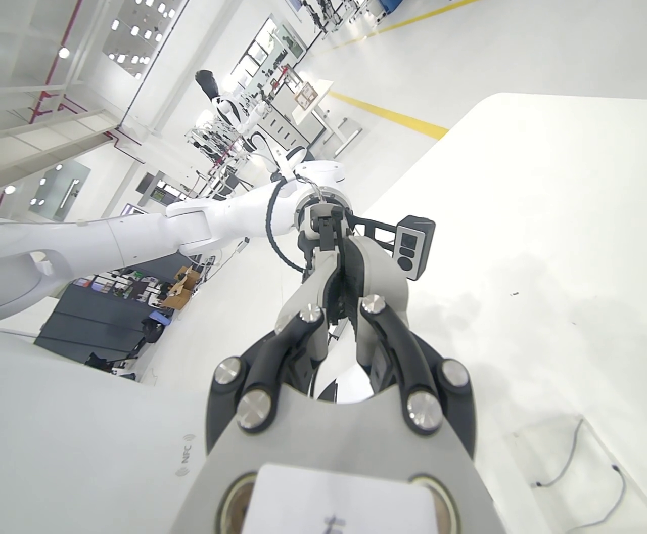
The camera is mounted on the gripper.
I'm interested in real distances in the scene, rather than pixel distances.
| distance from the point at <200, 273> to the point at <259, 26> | 6.2 metres |
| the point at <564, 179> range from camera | 0.4 metres |
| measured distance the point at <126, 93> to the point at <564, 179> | 8.3 metres |
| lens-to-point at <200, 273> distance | 4.3 metres |
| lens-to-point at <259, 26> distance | 5.6 metres |
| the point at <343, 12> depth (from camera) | 5.3 metres |
